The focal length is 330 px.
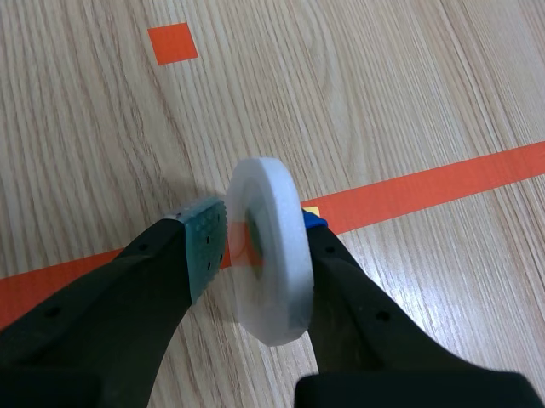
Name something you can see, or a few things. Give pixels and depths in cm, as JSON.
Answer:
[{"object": "white disc", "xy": [271, 255], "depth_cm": 8.0}]

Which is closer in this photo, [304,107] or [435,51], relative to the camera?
[304,107]

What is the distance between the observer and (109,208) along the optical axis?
0.466ft

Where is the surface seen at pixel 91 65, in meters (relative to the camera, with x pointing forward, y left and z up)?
(0.152, 0.086, 0.064)

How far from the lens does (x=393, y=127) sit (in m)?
0.186

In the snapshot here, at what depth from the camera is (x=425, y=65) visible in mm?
201

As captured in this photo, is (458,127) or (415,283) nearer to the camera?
(415,283)

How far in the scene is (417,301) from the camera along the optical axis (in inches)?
6.67

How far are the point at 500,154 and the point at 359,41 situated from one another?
110 millimetres

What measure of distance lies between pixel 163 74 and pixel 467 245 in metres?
0.183

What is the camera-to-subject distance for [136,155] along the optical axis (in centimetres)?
14.9

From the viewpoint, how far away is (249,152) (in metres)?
0.163

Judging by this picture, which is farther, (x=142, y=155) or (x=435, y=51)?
(x=435, y=51)

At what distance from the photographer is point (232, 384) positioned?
0.463 feet

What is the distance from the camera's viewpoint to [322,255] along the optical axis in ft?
0.282

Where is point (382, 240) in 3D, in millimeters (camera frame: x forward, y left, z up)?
(171, -54, -20)

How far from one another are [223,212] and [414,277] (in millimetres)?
108

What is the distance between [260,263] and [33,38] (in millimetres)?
150
